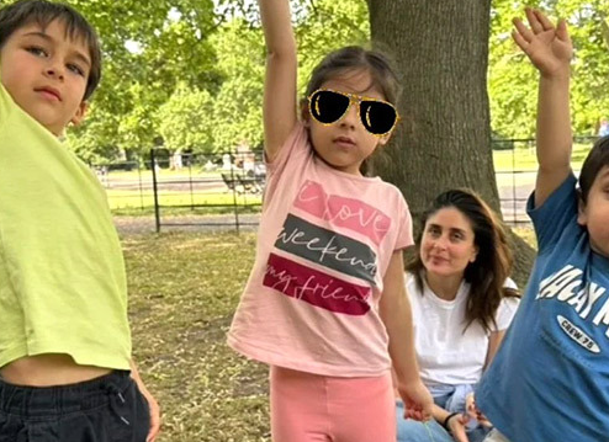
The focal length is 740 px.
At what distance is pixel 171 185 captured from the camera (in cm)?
2128

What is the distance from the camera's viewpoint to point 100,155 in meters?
37.5

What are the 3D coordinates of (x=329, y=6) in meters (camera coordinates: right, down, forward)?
(0.36, -3.04, 10.50)

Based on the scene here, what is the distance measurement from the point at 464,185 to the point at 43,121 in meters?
3.20

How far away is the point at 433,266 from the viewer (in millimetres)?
2990

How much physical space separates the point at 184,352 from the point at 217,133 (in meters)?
28.7

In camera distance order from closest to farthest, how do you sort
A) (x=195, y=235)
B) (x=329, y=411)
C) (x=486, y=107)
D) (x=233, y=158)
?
(x=329, y=411), (x=486, y=107), (x=195, y=235), (x=233, y=158)

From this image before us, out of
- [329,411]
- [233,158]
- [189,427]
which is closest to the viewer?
[329,411]

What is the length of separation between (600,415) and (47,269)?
125 cm

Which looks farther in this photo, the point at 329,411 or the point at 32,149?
the point at 329,411

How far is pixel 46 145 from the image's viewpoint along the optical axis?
1526 mm

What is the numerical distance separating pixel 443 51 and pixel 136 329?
3138 mm

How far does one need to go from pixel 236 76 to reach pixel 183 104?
319 centimetres

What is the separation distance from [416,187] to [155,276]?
4.46 metres

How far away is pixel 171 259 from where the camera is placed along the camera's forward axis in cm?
943

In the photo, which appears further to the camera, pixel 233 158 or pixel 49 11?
pixel 233 158

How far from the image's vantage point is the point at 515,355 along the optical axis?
5.93 feet

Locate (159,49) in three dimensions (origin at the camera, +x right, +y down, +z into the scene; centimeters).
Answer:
(-220, -260, 1118)

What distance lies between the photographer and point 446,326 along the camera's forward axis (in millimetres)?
3048

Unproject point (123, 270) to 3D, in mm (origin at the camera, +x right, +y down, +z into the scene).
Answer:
(-403, 110, 1640)

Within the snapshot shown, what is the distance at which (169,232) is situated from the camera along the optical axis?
1282cm

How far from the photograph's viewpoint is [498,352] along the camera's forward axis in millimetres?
1932

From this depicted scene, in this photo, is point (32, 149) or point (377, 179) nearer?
point (32, 149)
